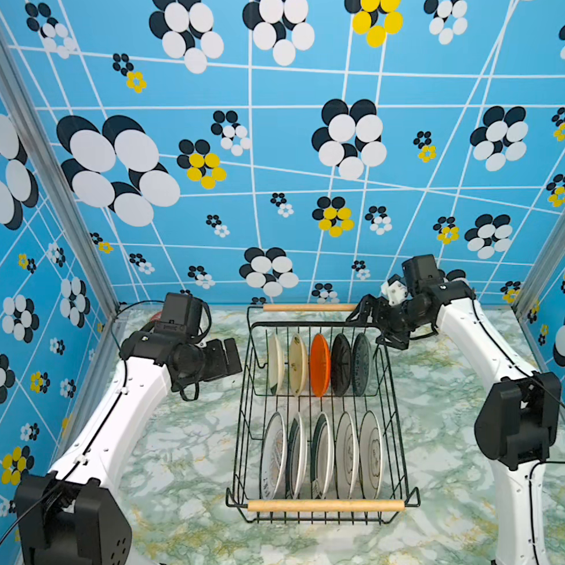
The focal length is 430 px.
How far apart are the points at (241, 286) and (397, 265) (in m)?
0.438
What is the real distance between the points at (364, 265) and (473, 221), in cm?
29.0
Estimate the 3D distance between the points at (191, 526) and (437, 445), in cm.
55.4
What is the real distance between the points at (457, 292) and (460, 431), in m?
0.399
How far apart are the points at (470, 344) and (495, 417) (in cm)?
12.2
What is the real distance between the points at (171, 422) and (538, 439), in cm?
74.3
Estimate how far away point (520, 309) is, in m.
1.237
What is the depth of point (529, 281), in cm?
117.6
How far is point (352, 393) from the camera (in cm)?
101.5
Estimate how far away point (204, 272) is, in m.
1.178
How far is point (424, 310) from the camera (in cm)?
74.4
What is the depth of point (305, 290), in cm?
123.2
